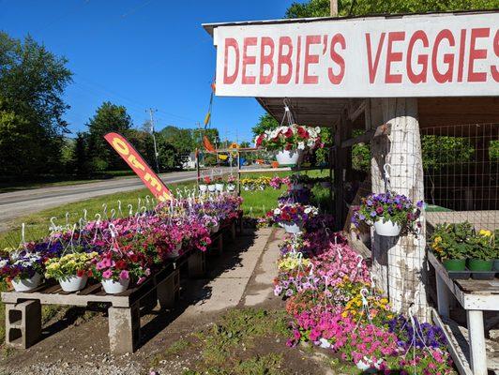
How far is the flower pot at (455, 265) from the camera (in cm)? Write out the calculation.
Opposite edges: (442, 264), (465, 264)
True size ≈ 20.2 cm
Apparent size = 465 - 442 = 23 px
Focal length ≈ 360 px
Distance = focal length * true size / apparent size = 360 * 20.2 / 23 = 316.2 cm
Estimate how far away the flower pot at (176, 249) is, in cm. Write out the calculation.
Opposite edges: (175, 242), (175, 258)
True size ≈ 21.0 cm
Apparent size = 258 - 242 = 16 px
Distance = focal length * true size / apparent size = 360 * 21.0 / 16 = 472.5 cm
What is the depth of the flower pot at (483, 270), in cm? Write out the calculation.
Opposite edges: (468, 268), (493, 268)
True size ≈ 21.8 cm
Apparent size = 493 - 468 = 25 px
Distance = focal length * true size / apparent size = 360 * 21.8 / 25 = 313.9 cm
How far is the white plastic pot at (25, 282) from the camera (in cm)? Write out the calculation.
Opposite edges: (12, 286), (42, 277)
True size ≈ 33.8 cm
Apparent size = sqrt((42 - 12)^2 + (286 - 277)^2) = 31 px
Distance = focal length * true size / apparent size = 360 * 33.8 / 31 = 392.5 cm
